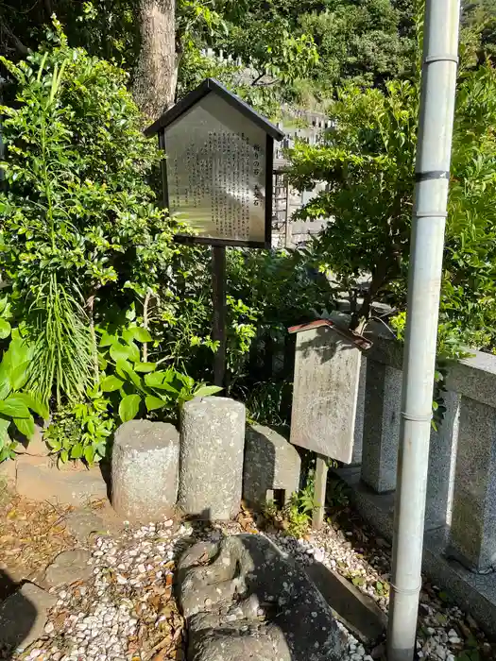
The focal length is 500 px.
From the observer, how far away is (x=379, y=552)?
299cm

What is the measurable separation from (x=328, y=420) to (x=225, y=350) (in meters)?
0.89

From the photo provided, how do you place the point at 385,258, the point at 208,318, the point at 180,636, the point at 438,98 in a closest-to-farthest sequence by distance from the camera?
the point at 438,98
the point at 180,636
the point at 385,258
the point at 208,318

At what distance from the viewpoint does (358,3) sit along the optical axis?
21.1m

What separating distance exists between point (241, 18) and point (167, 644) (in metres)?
5.99

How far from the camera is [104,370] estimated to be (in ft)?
11.5

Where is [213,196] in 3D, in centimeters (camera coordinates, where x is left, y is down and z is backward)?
(21, -81, -301)

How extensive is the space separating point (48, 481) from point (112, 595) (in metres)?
1.03

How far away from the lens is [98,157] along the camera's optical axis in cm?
314

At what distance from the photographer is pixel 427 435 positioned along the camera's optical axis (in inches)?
71.1

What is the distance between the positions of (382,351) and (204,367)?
141cm

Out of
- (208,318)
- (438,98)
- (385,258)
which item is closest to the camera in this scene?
(438,98)

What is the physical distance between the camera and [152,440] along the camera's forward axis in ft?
9.95

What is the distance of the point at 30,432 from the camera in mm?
3018

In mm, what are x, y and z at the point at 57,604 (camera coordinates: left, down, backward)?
(917, 1319, -2391)

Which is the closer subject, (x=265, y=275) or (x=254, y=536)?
(x=254, y=536)

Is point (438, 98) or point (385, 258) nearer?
point (438, 98)

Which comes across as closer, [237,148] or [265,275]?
[237,148]

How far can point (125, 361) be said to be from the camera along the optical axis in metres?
3.44

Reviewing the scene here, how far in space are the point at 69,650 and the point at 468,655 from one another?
1785 millimetres

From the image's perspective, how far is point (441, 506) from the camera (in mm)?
2910

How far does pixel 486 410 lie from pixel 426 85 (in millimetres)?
1553

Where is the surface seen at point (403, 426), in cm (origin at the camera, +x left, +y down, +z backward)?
(-57, 35, -183)
